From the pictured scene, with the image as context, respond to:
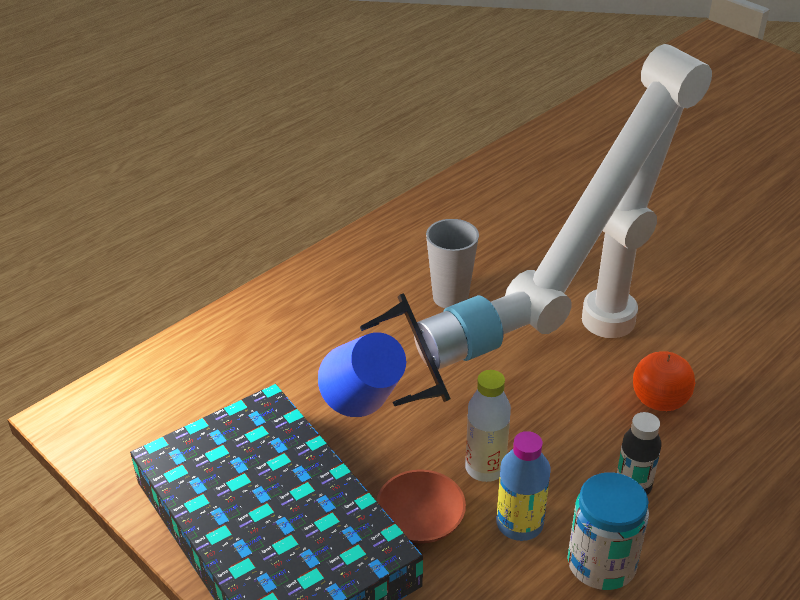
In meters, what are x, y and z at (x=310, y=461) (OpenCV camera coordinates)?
(-0.101, 0.182, 1.234)

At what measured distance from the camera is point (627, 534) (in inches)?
43.51

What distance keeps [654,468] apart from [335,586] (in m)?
0.389

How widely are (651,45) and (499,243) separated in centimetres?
219.4

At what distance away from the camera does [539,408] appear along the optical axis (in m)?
1.371

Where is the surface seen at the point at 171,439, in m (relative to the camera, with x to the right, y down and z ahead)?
(-0.264, 0.161, 1.261)

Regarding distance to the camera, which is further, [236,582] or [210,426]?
[210,426]

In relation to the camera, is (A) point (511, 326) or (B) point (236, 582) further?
(A) point (511, 326)

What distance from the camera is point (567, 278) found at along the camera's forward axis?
130.0 cm

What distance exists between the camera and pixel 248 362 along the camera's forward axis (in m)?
1.438

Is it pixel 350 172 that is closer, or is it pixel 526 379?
pixel 526 379

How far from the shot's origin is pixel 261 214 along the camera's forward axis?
9.466 feet

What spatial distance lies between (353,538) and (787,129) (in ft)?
3.734

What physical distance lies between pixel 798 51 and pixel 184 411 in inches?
111.45

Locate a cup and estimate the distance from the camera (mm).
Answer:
(361, 374), 1176 mm

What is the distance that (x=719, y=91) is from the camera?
1.958 m

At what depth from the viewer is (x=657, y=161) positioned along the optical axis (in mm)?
1316

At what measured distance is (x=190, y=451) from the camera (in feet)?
4.091
